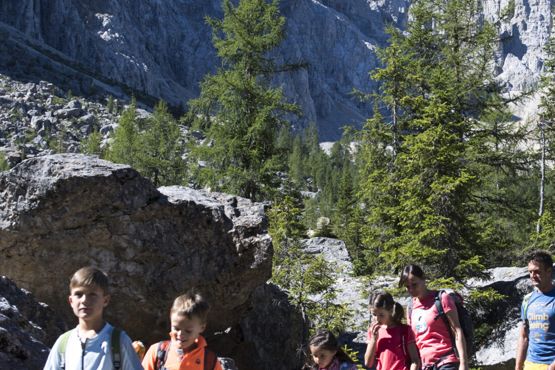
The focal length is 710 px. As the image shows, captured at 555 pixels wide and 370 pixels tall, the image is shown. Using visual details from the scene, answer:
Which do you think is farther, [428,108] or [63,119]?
[63,119]

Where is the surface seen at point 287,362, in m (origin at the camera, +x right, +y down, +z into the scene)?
(0.23, 3.63, 14.43)

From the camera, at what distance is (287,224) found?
16.9m

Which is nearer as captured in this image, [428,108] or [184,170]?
[428,108]

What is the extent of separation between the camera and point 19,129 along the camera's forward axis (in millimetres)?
74484

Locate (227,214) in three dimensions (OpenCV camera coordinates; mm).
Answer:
(-826, 518, 12446)

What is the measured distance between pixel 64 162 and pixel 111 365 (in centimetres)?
742

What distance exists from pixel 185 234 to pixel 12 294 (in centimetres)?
453

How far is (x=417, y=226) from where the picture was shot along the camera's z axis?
1441cm

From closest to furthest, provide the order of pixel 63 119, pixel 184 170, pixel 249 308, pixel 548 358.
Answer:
pixel 548 358 → pixel 249 308 → pixel 184 170 → pixel 63 119

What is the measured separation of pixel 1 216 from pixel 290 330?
6.19 m

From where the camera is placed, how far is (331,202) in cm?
6699

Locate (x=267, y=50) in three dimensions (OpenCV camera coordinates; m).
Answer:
(-0.23, -4.12, 22.13)

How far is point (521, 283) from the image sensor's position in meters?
14.0

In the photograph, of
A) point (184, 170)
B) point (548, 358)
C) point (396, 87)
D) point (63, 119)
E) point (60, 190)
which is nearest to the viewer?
point (548, 358)

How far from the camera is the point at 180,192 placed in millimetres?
12381

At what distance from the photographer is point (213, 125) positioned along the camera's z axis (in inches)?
838

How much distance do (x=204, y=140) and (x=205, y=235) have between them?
13210 mm

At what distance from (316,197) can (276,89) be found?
56.2 metres

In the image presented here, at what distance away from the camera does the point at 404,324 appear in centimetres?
678

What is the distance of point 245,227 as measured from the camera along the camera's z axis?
12.4 meters

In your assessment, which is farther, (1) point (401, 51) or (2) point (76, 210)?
(1) point (401, 51)

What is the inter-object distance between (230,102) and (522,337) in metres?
15.4
